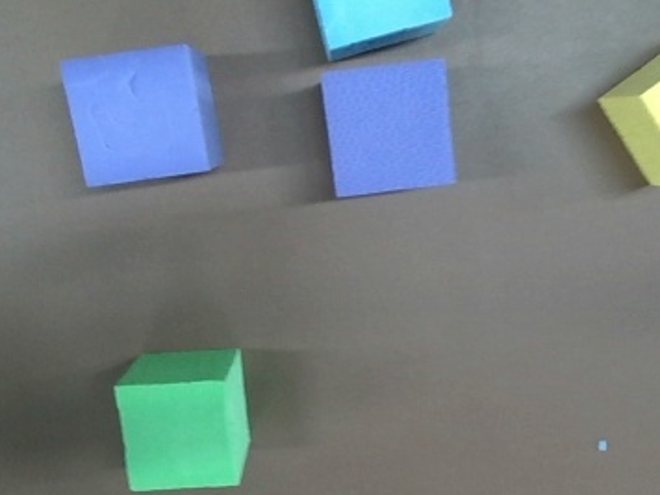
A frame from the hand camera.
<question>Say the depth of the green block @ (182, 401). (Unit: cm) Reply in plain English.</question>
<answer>From the viewpoint of this photo, the green block @ (182, 401) is 38.0 centimetres away.</answer>
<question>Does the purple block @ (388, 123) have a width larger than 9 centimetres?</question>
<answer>No.</answer>
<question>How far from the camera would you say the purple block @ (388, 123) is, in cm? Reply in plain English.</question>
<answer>The depth of the purple block @ (388, 123) is 34.9 centimetres.</answer>
